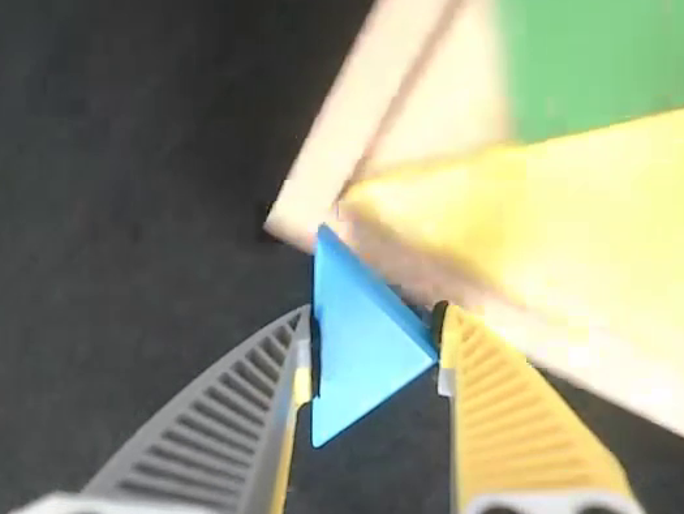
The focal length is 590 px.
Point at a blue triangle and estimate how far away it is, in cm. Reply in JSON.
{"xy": [375, 347], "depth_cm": 11.7}
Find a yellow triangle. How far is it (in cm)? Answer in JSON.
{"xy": [586, 226], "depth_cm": 12.2}
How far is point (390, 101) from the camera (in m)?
0.115
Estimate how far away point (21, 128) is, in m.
0.121
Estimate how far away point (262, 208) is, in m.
0.125
